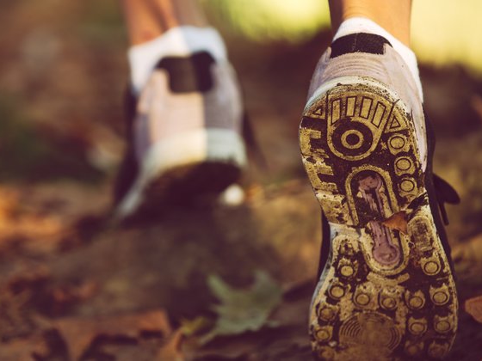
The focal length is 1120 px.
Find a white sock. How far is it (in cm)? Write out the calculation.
Pixel: (173, 49)
Endpoints: (129, 64), (219, 33)
Size in pixels = sqrt((219 - 129)^2 + (64 - 33)^2) = 95 px
Actual size ≈ 7.3 cm
Distance = focal length * actual size / size in pixels = 1120 * 7.3 / 95 = 86.1 cm
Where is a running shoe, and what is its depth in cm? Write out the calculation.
Pixel: (181, 137)
Endpoints: (132, 217), (217, 62)
Size in pixels = sqrt((217 - 132)^2 + (217 - 62)^2) = 177 px
Actual size ≈ 13.4 cm
Distance = focal length * actual size / size in pixels = 1120 * 13.4 / 177 = 84.8 cm
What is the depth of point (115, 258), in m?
0.895
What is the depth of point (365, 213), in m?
0.648
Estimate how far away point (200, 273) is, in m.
0.846
